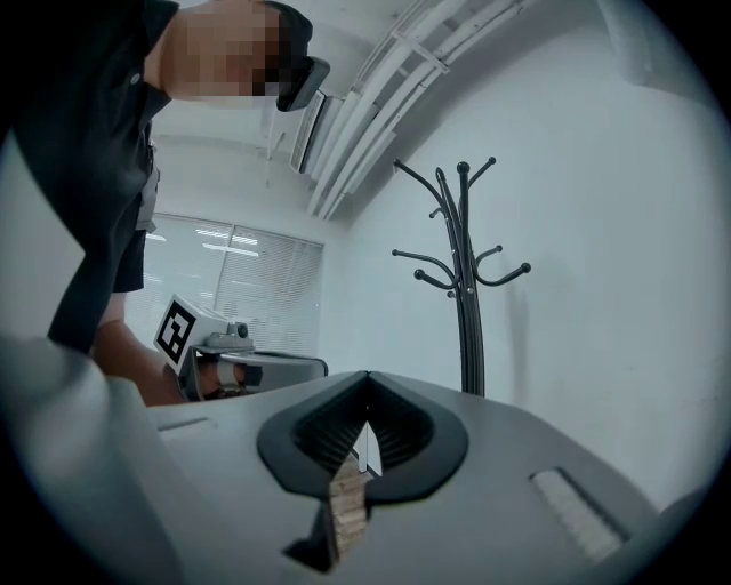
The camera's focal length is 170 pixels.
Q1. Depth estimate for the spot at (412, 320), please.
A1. 1.02 meters

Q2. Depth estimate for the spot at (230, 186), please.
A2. 1.61 meters

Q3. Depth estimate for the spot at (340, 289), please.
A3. 2.03 meters

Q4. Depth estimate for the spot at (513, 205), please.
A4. 0.57 meters

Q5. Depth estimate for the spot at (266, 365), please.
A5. 0.13 meters

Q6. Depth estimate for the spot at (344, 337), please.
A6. 1.86 meters

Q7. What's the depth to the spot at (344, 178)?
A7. 1.60 meters

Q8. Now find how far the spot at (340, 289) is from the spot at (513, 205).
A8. 1.78 meters

